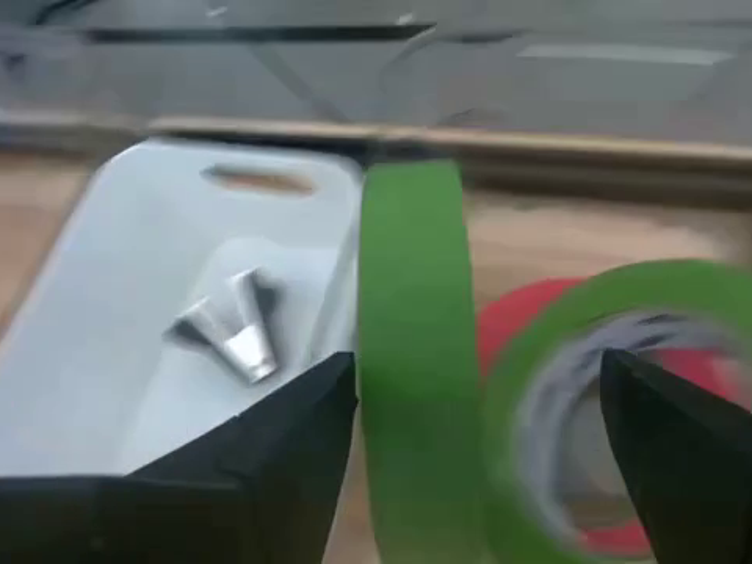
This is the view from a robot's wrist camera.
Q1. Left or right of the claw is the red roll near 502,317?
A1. Right!

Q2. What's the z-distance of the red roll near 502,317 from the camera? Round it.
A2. 9 inches or so.

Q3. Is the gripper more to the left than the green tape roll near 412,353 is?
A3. no

